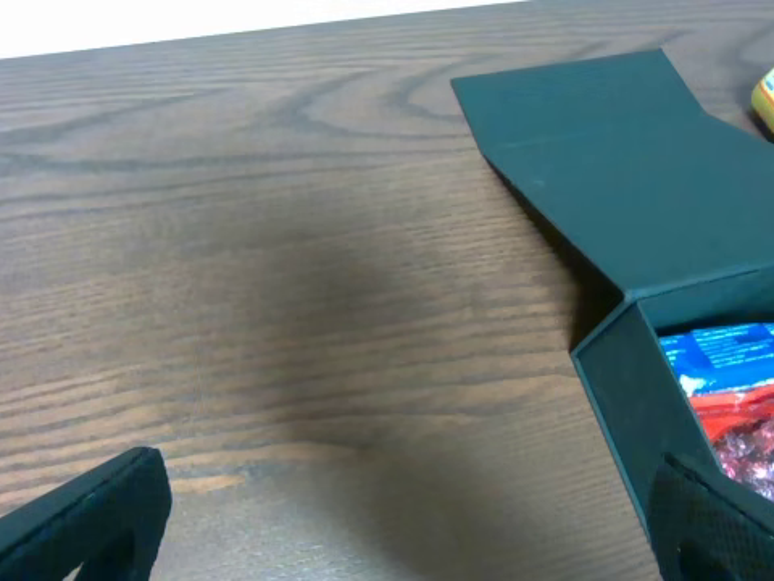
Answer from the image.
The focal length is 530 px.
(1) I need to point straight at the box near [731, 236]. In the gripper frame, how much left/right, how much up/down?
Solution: right: 7.2 in; down: 1.1 in
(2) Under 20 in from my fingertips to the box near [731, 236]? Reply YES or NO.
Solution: YES
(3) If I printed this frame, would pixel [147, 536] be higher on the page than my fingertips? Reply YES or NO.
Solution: NO
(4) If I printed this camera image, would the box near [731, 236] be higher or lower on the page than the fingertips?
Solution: higher
